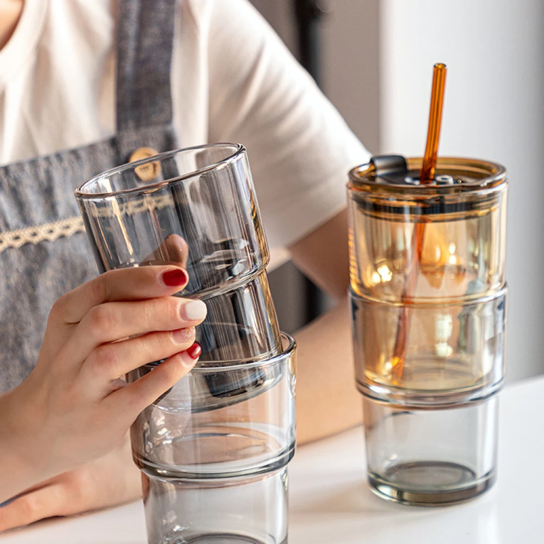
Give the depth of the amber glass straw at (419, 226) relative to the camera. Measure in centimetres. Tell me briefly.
Seen from the camera, the amber glass straw at (419, 226) lies at a depth of 58.3cm.
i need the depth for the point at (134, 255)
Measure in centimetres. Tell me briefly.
In this image, the depth of the point at (134, 255) is roughly 52.0cm.
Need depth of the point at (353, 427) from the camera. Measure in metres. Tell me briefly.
Along the camera's viewing axis, the point at (353, 427) is 0.728m out.
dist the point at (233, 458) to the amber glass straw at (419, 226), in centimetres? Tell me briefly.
As the crow flies, the point at (233, 458) to the amber glass straw at (419, 226) is 14.8cm.
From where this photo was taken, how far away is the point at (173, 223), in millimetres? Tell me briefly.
In this image, the depth of the point at (173, 223) is roughly 507mm.
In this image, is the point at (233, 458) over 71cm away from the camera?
no
